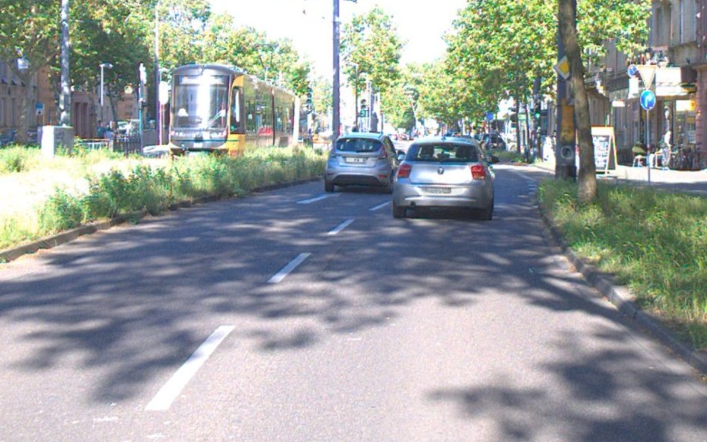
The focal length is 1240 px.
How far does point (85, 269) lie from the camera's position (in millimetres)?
13788

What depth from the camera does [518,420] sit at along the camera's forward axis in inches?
265

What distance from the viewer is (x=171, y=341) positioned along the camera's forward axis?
925 centimetres

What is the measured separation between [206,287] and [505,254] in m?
4.91

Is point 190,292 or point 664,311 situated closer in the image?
point 664,311

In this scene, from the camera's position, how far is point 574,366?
27.4ft

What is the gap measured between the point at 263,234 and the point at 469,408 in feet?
38.6

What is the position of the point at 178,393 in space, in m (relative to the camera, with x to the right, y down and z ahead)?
(-1.03, 0.96, 7.47)

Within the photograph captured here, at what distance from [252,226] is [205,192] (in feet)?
18.4

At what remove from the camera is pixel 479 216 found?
74.3ft

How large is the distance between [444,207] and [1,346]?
12.8 metres

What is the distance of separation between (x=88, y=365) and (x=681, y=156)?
49358 millimetres

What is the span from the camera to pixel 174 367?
8.16m

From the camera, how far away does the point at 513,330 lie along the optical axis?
977cm

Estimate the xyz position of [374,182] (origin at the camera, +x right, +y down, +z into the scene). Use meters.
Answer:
(0.50, -0.88, 30.16)

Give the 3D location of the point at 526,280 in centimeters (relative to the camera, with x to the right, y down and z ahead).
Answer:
(186, 60, 1337)

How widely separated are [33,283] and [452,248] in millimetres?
6072

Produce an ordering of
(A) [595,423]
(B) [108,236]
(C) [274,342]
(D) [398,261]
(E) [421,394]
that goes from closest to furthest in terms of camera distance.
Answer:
(A) [595,423], (E) [421,394], (C) [274,342], (D) [398,261], (B) [108,236]

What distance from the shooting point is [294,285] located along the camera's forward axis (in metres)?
12.7

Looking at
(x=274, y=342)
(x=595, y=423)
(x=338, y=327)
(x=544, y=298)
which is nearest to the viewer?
(x=595, y=423)

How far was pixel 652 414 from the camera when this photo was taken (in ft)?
22.4

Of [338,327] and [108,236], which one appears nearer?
[338,327]

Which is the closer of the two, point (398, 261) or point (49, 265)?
point (49, 265)
